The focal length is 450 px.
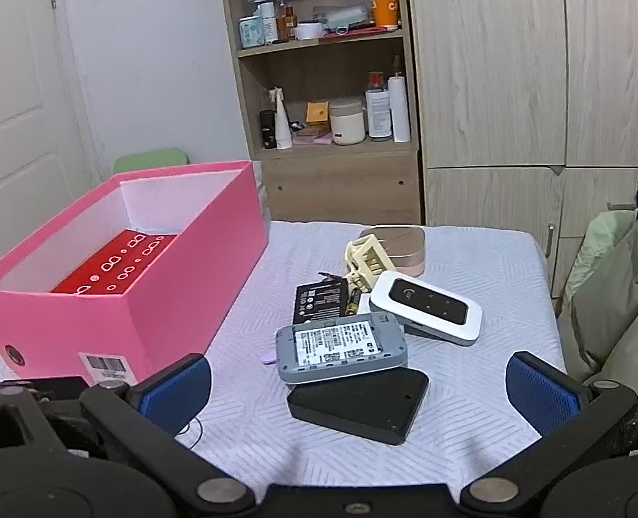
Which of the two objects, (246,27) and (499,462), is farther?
(246,27)

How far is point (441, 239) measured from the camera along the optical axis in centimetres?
51.9

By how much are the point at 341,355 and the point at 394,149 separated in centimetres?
99.4

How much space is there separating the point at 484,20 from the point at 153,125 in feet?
4.294

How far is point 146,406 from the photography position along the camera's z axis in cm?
9.7

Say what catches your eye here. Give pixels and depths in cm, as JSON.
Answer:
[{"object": "pink box", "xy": [141, 283], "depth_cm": 30.7}, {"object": "tan case", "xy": [403, 246], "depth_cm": 46.4}, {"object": "cream clip", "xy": [366, 259], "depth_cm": 44.3}, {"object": "black wedge-shaped case", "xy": [360, 404], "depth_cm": 30.0}, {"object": "black battery", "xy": [320, 302], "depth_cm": 41.3}, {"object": "white pocket router", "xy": [425, 305], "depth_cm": 37.8}]

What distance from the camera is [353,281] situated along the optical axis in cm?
42.2

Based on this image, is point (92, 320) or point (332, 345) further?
point (332, 345)

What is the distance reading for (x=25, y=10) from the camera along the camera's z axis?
4.245ft

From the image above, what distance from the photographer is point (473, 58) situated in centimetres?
101.3

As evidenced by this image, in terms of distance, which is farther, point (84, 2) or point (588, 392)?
point (84, 2)

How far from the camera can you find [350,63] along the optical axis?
137.5cm

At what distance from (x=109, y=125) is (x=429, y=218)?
1375 mm

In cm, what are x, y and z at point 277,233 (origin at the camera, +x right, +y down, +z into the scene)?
(-5.4, -3.2, 59.1)

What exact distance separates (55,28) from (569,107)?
185.6 centimetres

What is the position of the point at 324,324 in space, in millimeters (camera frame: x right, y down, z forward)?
(4, 52, 367)

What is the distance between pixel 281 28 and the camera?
4.001 feet

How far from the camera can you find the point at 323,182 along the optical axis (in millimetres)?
1310
